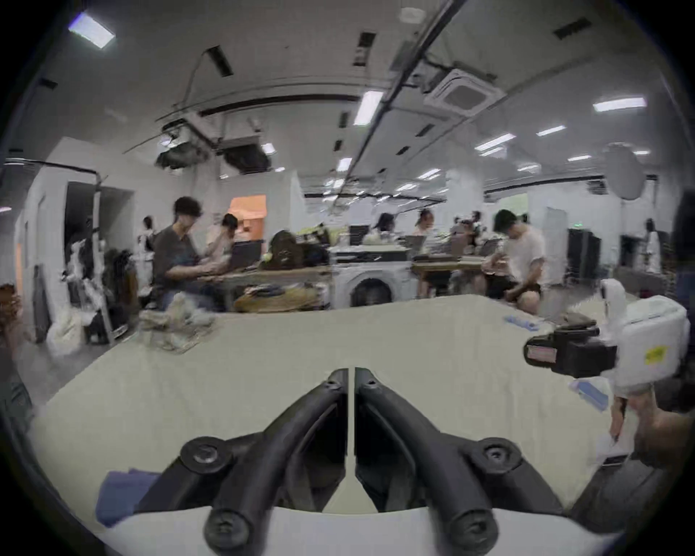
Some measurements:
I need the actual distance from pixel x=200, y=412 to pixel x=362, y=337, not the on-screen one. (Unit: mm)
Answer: 582 millimeters
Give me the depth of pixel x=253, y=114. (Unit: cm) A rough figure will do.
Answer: 460 centimeters
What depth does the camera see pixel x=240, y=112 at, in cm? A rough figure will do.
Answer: 435 centimeters
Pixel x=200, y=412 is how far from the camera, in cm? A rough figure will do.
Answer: 32 centimeters
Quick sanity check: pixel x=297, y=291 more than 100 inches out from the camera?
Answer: no
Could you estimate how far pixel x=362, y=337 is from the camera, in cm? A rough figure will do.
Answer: 75 centimeters
